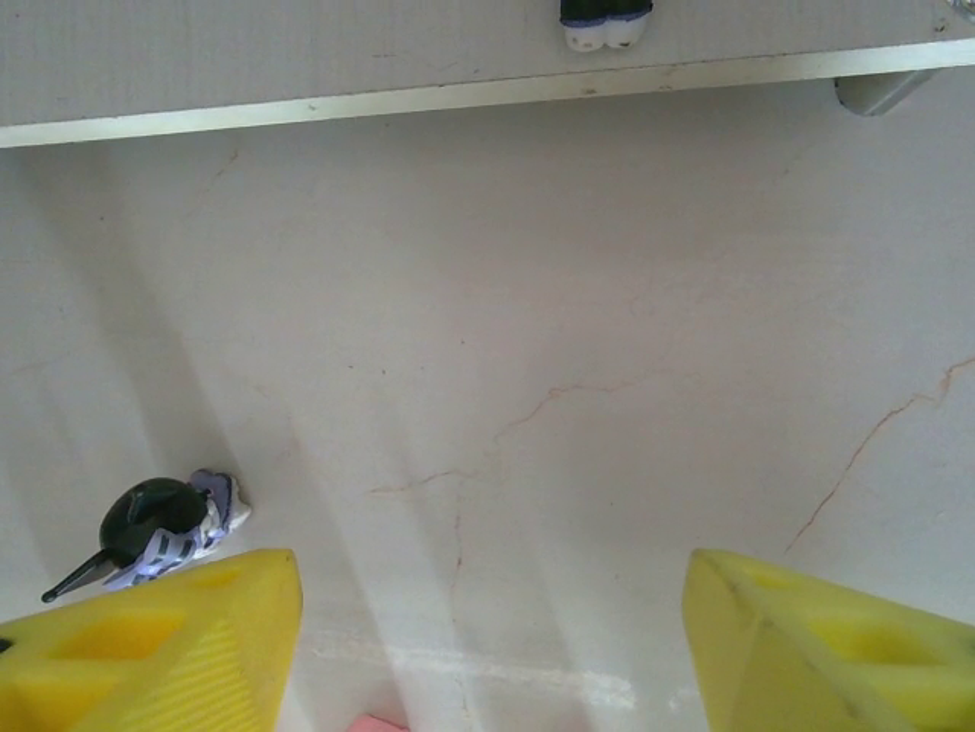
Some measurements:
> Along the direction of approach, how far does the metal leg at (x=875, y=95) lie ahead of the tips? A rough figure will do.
15 centimeters
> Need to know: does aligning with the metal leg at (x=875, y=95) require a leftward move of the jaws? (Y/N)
N
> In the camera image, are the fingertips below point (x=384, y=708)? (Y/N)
N
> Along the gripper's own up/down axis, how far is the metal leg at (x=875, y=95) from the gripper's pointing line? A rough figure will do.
Up by 6 centimeters
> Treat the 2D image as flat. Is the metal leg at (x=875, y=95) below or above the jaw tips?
Above
